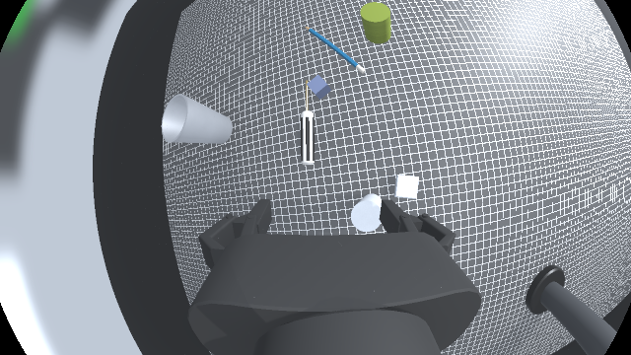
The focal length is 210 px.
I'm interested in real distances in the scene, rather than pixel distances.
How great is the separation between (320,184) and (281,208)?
0.074m

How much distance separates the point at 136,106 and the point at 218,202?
2261 mm

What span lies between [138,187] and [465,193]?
228.8 cm

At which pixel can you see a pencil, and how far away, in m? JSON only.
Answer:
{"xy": [337, 50], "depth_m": 0.284}

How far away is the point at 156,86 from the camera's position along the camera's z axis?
1451 millimetres

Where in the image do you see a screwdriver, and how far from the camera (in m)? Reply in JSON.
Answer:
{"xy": [307, 134], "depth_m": 0.286}

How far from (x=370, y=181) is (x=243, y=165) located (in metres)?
0.209

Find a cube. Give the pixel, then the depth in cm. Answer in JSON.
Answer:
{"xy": [406, 186], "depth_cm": 23.8}

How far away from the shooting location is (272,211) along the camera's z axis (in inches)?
12.83

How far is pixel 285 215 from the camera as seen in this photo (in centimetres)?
31.9

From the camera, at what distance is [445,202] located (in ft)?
0.806

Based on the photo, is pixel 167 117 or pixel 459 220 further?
pixel 167 117

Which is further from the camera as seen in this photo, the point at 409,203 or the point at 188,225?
the point at 188,225

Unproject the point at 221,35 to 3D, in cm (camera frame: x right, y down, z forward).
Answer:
(-21.6, -32.4, 37.5)

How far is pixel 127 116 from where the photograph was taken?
5.485 feet

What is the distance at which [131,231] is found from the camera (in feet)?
5.305

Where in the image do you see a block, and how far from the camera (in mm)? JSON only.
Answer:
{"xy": [318, 87], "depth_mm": 278}

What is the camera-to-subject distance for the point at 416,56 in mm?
253

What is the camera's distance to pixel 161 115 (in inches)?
54.54

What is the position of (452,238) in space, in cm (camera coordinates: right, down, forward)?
(7.7, 3.4, 9.9)

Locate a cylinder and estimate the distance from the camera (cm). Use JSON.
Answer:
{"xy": [367, 213], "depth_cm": 19.6}

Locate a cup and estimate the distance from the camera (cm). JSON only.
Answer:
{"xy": [195, 123], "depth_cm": 26.2}
